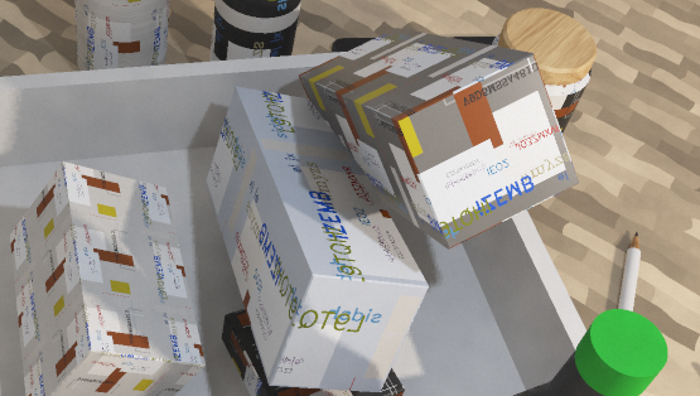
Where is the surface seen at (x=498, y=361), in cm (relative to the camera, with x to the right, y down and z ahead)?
(9.4, 10.4, 64.6)

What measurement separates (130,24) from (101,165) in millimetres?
99

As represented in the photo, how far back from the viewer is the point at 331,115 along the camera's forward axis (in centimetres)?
61.7

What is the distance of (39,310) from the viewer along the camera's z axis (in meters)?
0.546

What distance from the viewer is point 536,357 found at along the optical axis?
0.618 metres

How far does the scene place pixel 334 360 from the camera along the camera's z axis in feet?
1.723

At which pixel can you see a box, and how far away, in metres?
(102,302), 0.517 metres

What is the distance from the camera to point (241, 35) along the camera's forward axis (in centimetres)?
69.8

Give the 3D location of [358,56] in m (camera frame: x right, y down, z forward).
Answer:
(0.006, -0.089, 0.638)

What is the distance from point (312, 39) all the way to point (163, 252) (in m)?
0.306

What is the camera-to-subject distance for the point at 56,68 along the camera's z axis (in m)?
0.748

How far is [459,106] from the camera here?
476 millimetres

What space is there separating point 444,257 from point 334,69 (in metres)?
0.155

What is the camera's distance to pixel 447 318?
66.0cm
